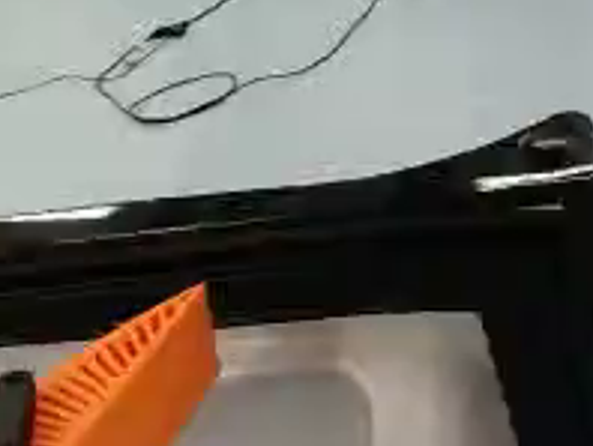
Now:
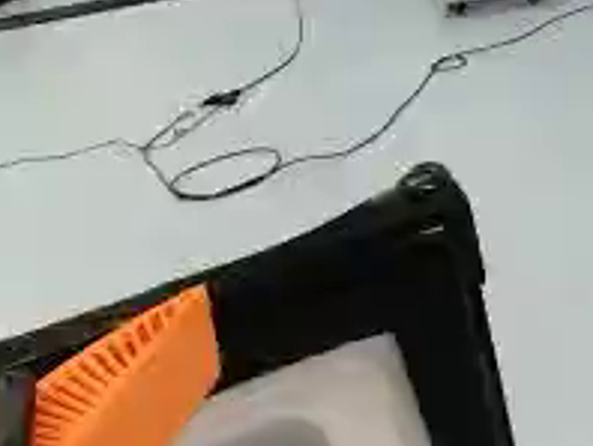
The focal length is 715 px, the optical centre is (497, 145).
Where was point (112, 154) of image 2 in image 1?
[63, 87]
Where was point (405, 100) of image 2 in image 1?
[353, 23]
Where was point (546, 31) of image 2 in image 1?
out of view
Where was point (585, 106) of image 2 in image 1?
[526, 18]
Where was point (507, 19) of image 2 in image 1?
out of view
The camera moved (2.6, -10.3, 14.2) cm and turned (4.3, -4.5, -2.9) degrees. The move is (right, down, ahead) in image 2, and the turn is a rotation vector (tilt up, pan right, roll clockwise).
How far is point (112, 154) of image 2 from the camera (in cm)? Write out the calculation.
Same point in image 1: (63, 87)
Lens distortion: small
Corrected for the turn = (63, 87) rotated by (-4.3, 4.5, 2.9) degrees = (140, 123)
Shift in y = 123 − 154 = -31 px
Pixels from centre = 123 − 145 = -22 px
Depth = (focal length × move down − pixels from centre × move ahead) ÷ shift = (715 × (-10.3) − (-22) × 14.2) ÷ (-31) = (-7364.5 − (-312.4)) ÷ (-31) = -7052.1 ÷ (-31) = 227.5 cm
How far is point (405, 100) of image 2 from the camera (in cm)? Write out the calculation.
Same point in image 1: (353, 23)
Lens distortion: small
Corrected for the turn = (353, 23) rotated by (-4.3, 4.5, 2.9) degrees = (417, 73)
Shift in y = 73 − 100 = -27 px
Pixels from centre = 73 − 145 = -72 px
Depth = (focal length × move down − pixels from centre × move ahead) ÷ shift = (715 × (-10.3) − (-72) × 14.2) ÷ (-27) = (-7364.5 − (-1022.4)) ÷ (-27) = -6342.1 ÷ (-27) = 234.9 cm
